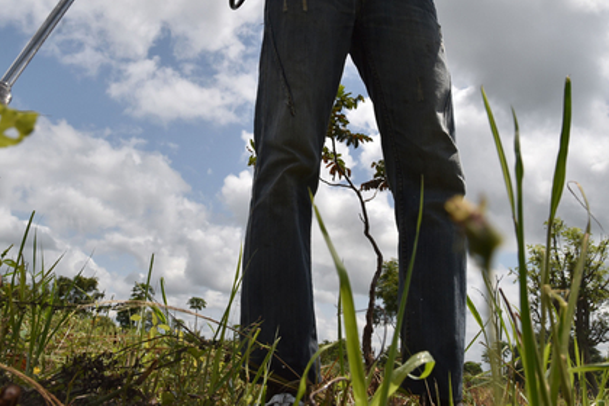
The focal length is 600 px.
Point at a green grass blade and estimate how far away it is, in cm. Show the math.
Location: (561, 152)
Edges: (547, 245), (569, 77)
Span in the image = sqrt((569 - 547)**2 + (245 - 77)**2) = 169 px
True span ~ 15.0 cm
Depth = focal length * true span / span in the image = 600 * 15.0 / 169 = 53.3 cm
